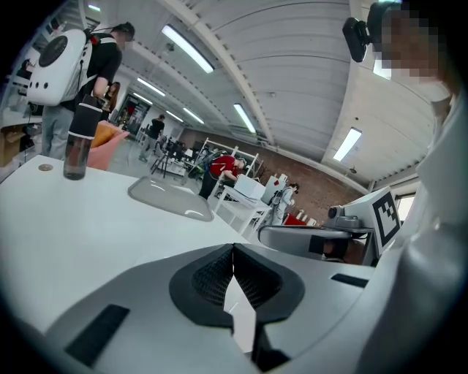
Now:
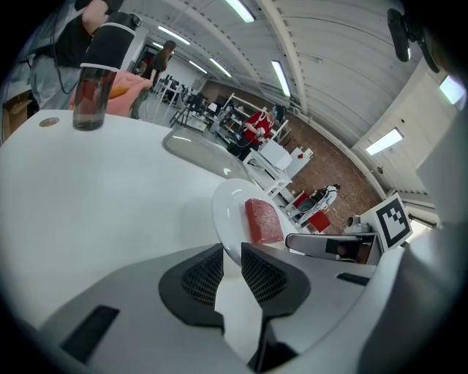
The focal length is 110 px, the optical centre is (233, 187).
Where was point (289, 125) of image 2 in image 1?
[261, 157]
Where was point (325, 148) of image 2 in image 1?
[297, 169]
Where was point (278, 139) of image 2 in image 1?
[254, 171]
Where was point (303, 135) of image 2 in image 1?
[275, 163]
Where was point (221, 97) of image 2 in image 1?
[198, 142]
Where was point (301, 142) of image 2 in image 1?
[275, 170]
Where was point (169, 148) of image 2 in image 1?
[133, 196]
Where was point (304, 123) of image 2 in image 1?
[273, 152]
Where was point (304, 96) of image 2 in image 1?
[267, 129]
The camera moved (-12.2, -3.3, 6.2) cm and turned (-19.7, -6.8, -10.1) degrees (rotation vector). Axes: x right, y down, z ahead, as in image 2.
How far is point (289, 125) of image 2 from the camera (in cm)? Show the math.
Same point in image 1: (261, 157)
Lens distortion: too large to triangulate
Depth ≈ 331.9 cm
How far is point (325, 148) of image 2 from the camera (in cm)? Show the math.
Same point in image 1: (297, 169)
Lens distortion: too large to triangulate
Depth ≈ 276.9 cm
